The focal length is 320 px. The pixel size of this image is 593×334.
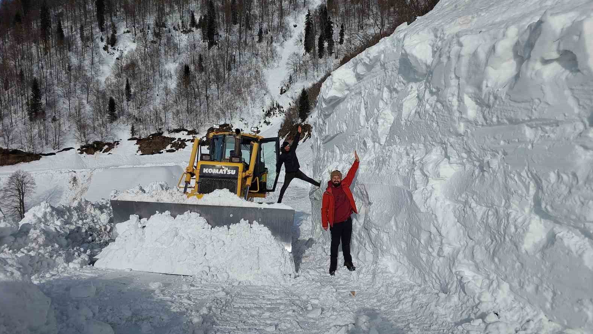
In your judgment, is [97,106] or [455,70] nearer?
[455,70]

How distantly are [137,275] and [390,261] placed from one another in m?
3.60

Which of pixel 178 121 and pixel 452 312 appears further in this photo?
pixel 178 121

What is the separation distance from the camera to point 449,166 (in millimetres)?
3864

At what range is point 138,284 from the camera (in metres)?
4.20

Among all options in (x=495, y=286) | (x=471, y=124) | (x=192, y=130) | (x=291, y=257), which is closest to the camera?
(x=495, y=286)

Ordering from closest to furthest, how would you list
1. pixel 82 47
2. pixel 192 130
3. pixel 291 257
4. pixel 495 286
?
pixel 495 286 → pixel 291 257 → pixel 192 130 → pixel 82 47

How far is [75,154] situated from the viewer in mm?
35636

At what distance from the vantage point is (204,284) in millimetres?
4409

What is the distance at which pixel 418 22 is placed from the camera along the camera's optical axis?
643cm

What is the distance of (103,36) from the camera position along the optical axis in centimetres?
5296

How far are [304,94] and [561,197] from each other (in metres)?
31.7

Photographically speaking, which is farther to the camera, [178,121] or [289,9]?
[289,9]

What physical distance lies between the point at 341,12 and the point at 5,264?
60.5m

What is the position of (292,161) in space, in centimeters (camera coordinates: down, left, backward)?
(-12, 10, -779)

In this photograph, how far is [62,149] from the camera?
38512mm

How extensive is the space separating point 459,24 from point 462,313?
371 centimetres

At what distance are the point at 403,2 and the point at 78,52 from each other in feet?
159

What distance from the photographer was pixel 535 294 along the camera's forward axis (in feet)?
9.06

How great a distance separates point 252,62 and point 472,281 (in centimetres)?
4915

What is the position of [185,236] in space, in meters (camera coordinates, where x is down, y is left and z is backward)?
(1.09, 1.75, -5.12)

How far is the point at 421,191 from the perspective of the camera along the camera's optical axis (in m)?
4.09

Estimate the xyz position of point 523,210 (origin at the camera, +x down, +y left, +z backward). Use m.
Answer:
(0.40, -2.06, -2.93)
